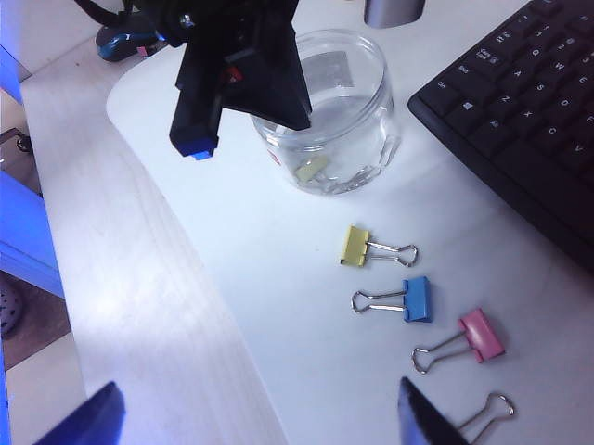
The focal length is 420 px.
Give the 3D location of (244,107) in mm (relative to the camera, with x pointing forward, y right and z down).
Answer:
(231, -32, -62)

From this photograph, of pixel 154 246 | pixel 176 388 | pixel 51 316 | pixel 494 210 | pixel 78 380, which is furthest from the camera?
pixel 51 316

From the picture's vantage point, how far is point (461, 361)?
238 mm

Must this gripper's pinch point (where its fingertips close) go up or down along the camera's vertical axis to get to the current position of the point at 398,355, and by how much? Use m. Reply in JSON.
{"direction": "down", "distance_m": 0.042}

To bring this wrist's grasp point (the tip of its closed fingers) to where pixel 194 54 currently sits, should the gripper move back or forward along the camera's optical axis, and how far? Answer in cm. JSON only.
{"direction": "forward", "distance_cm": 8.3}

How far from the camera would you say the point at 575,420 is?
210mm

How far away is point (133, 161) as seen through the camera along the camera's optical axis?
474 mm

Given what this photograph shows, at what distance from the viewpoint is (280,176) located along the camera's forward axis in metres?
0.339

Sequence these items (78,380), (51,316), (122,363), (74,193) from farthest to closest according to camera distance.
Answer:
(51,316) > (78,380) > (74,193) > (122,363)

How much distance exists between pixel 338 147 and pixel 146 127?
22.8cm

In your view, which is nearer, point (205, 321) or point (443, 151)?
point (443, 151)

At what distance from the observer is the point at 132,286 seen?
395 millimetres

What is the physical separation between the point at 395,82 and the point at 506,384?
0.239m

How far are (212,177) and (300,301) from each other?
141mm

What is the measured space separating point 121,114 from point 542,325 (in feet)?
1.343

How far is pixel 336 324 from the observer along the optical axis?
0.268 meters

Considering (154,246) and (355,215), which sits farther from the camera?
(154,246)

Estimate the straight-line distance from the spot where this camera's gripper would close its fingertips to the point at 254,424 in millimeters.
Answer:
239

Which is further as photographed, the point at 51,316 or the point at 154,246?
the point at 51,316

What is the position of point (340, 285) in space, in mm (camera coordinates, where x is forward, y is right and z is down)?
(280, 25, 43)

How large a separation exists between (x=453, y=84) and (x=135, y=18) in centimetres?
44.9

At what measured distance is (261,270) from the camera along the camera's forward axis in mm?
303

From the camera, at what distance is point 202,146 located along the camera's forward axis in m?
0.165

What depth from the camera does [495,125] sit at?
27.7 centimetres

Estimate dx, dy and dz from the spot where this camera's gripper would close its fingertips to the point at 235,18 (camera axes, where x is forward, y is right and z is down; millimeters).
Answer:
(85, -20, -124)

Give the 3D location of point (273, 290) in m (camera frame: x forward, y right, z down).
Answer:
(0.292, -0.020, 0.048)

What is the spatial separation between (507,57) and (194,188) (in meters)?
0.258
